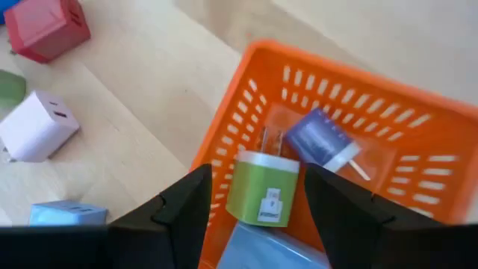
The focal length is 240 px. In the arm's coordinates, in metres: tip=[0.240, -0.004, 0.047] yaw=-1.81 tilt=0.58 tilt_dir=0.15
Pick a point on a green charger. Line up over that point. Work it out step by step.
Green charger: at (263, 190)
Spot straight below the gripper: (266, 175)
Offset right in the image ≈ -0.002 m
Offset up in the image ≈ -0.008 m
Image right, in the arm's axes = (cos(yaw), sin(yaw)) = (cos(-1.81), sin(-1.81)) = (-0.237, -0.972)
Image up, in the arm's axes = (-sin(yaw), cos(yaw)) = (0.972, -0.237)
Move = offset right × image right + offset up × image up = -0.002 × (-0.237, -0.972) + (-0.008) × (0.972, -0.237) = (-0.007, 0.004) m
New position = tip + move = (0.240, -0.004) + (-0.007, 0.004) = (0.233, 0.000) m
Length of the move = √((-0.007)² + 0.004²) = 0.008 m
Lined up before the move (within 0.02 m)? 0.008 < 0.02, so yes
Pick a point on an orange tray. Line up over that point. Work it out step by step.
Orange tray: at (389, 127)
Spot straight below the gripper: (266, 175)
Offset right in the image ≈ 0.068 m
Offset up in the image ≈ 0.027 m
Image right, in the arm's axes = (cos(yaw), sin(yaw)) = (cos(-1.81), sin(-1.81)) = (-0.237, -0.972)
Image up, in the arm's axes = (-sin(yaw), cos(yaw)) = (0.972, -0.237)
Move = offset right × image right + offset up × image up = 0.068 × (-0.237, -0.972) + 0.027 × (0.972, -0.237) = (0.010, -0.072) m
New position = tip + move = (0.240, -0.004) + (0.010, -0.072) = (0.250, -0.076) m
Length of the move = √(0.010² + (-0.072)²) = 0.073 m
Lined up before the move (within 0.02 m)? 0.073 ≥ 0.02, so no
